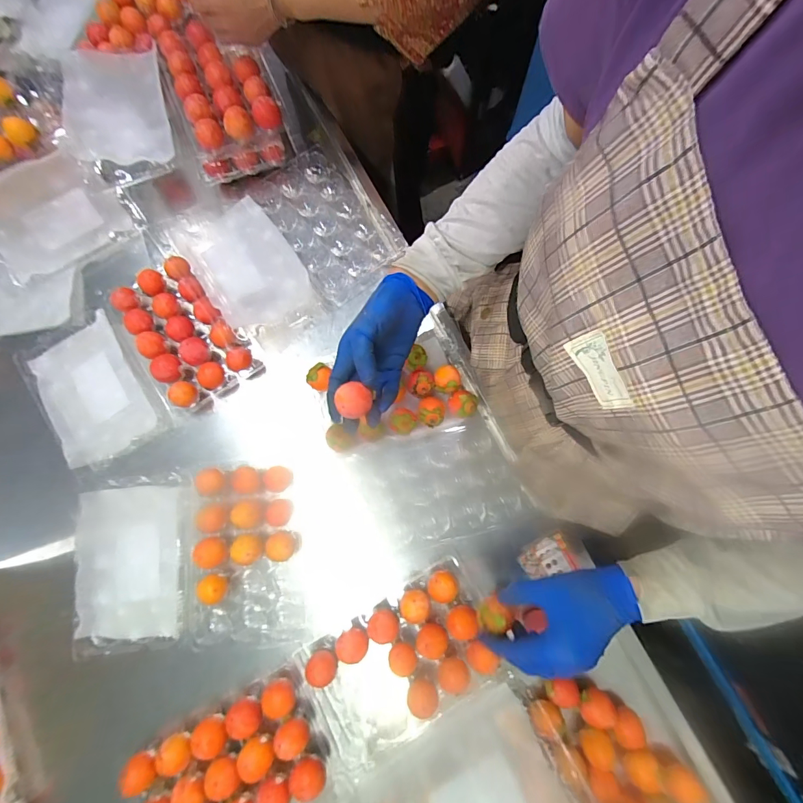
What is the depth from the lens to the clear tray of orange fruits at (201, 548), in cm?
51.8
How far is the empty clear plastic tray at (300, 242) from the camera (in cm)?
59.7
